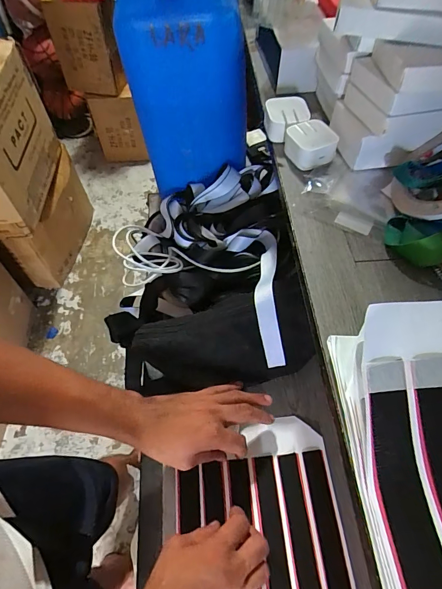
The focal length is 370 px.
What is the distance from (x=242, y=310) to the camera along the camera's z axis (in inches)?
19.49

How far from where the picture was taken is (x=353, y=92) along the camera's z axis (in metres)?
0.37

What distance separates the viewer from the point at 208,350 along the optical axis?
0.50 m

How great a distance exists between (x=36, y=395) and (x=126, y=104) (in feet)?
6.14

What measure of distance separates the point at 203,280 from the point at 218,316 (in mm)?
76

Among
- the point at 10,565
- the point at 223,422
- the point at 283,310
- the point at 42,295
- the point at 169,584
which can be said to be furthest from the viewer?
the point at 42,295

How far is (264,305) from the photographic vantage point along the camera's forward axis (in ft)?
1.61

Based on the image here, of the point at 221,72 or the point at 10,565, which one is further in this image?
the point at 221,72

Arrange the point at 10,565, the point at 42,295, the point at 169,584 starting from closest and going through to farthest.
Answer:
the point at 10,565, the point at 169,584, the point at 42,295

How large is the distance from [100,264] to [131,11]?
137.5 centimetres

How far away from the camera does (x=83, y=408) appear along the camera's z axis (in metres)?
0.39

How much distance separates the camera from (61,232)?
160.9 centimetres

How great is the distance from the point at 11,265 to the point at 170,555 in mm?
1446

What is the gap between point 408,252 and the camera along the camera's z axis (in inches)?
12.45

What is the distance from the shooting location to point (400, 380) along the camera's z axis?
0.753 ft

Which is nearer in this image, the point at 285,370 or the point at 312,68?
the point at 312,68

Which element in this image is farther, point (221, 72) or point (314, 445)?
point (221, 72)

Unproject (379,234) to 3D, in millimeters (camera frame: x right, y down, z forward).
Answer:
(151, -57, 349)

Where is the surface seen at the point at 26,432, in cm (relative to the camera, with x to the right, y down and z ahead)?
(-69.4, 49.2, 130.8)

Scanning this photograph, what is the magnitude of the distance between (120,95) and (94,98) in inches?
6.21

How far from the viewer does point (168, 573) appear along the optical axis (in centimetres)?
36.7

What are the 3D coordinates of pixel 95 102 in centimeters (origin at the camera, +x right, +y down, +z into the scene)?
(-65.8, -100.3, 191.5)

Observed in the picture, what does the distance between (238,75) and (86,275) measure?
1.32 meters
